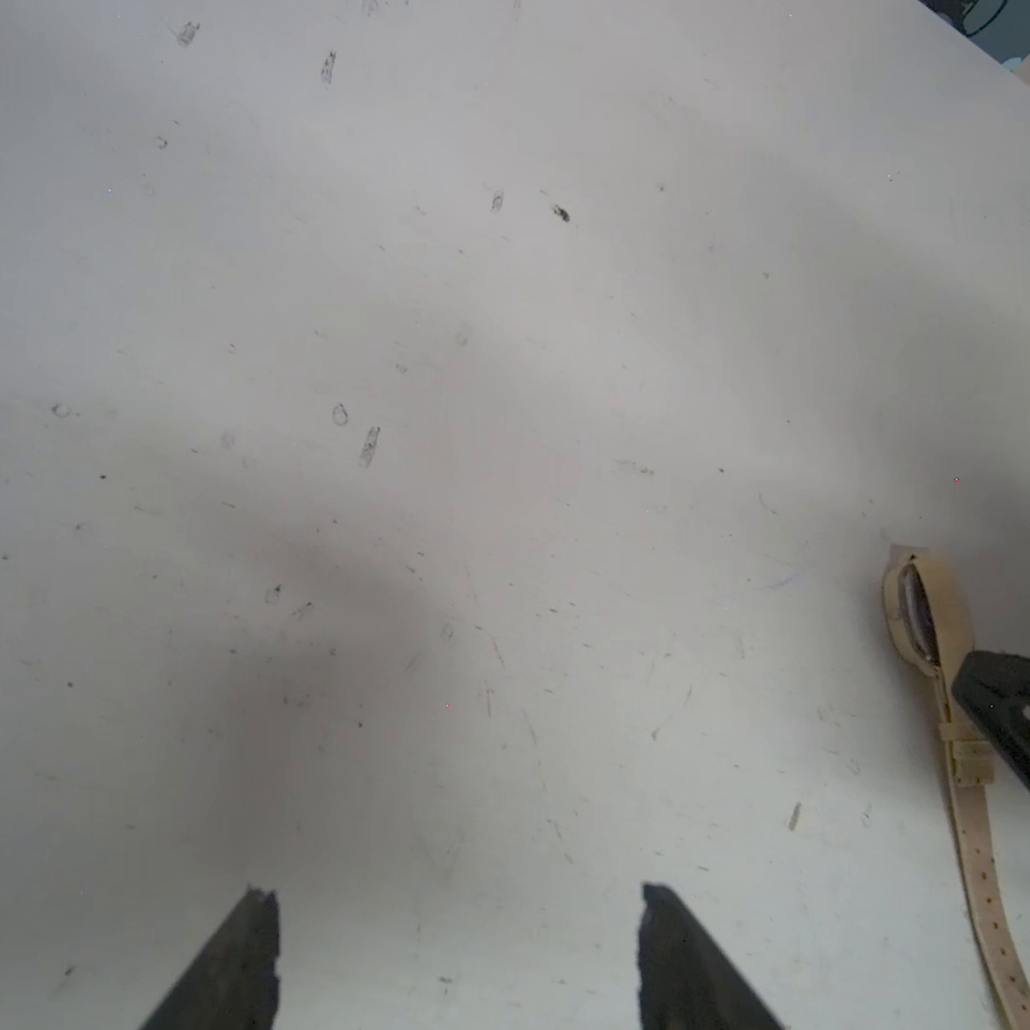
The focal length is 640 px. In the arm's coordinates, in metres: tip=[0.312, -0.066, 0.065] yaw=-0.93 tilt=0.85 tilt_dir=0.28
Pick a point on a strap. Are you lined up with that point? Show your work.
Strap: pixel (935, 646)
Where the gripper would land, going straight down: (364, 871)
Gap right in the image: about 0.190 m
Gap up in the image: about 0.057 m
Image right, in the arm's axes = (cos(yaw), sin(yaw)) = (cos(-0.93), sin(-0.93)) = (0.598, -0.802)
Image up, in the arm's axes = (-sin(yaw), cos(yaw)) = (0.802, 0.598)
Move = gap right * image right + gap up * image up = 0.190 * (0.598, -0.802) + 0.057 * (0.802, 0.598) = (0.159, -0.118) m
Target = tip + move = (0.312, -0.066) + (0.159, -0.118) = (0.471, -0.184) m
Distance to move = sqrt(0.159^2 + (-0.118)^2) = 0.198 m
Lined up (within 0.02 m)? 0.198 >= 0.02, so no
